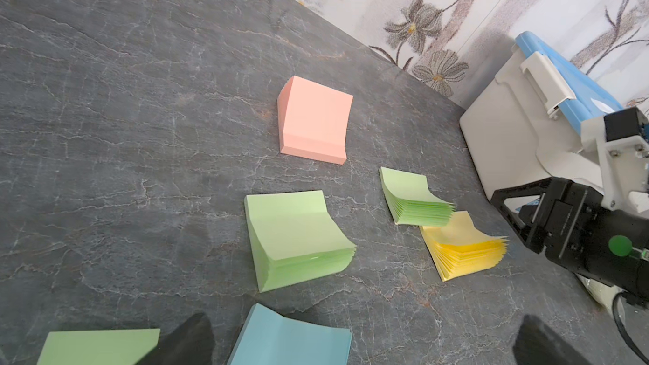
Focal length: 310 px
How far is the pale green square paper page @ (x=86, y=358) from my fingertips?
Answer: 0.166 m.
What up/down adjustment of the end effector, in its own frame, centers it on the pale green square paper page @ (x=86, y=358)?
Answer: Down: 0.075 m.
